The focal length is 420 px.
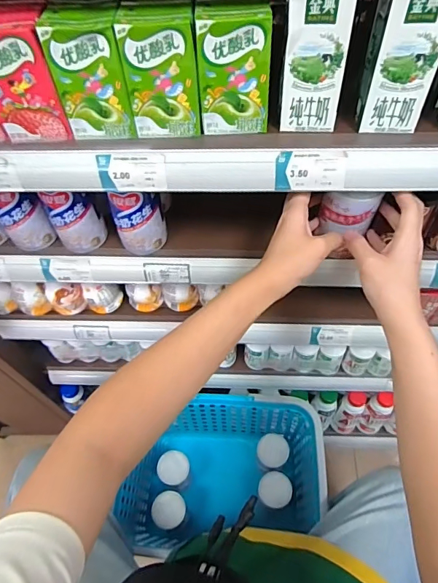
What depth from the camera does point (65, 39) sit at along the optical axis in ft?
1.182

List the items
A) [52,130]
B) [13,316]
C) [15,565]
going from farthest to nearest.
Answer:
1. [13,316]
2. [52,130]
3. [15,565]

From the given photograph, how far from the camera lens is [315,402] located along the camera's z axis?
975 mm

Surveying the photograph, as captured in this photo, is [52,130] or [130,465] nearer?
[130,465]

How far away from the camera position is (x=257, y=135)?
0.429 meters

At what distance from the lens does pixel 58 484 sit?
316 millimetres

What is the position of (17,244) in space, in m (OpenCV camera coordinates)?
(-0.275, -0.065, 0.573)

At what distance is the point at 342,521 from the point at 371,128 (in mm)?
585

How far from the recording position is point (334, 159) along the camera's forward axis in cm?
41.2

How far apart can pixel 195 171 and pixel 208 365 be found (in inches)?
7.76

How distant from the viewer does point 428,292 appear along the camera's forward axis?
2.029 ft

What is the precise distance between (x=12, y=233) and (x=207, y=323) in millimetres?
317

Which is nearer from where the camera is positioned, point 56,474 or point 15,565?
point 15,565

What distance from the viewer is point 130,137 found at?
430mm

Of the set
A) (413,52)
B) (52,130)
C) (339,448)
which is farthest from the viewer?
(339,448)

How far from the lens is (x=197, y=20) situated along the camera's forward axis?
34.7 cm

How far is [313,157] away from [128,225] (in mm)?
240

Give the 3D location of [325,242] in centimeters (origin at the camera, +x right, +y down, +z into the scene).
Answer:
(10.9, -5.1, 42.7)

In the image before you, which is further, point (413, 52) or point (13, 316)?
point (13, 316)

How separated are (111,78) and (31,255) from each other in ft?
0.980

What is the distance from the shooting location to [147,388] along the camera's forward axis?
367mm

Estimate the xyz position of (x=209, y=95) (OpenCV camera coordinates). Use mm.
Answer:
(-9, -187, 398)

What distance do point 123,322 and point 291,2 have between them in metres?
0.536
